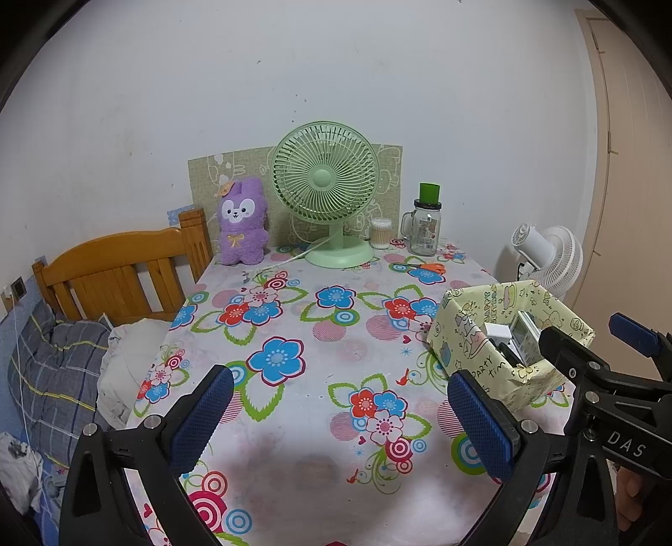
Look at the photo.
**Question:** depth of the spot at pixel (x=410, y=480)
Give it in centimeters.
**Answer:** Approx. 19.9cm

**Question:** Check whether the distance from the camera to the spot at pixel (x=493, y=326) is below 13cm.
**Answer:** No

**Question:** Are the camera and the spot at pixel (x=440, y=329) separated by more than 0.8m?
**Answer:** No

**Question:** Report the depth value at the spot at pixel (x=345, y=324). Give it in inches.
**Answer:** Approx. 16.4in

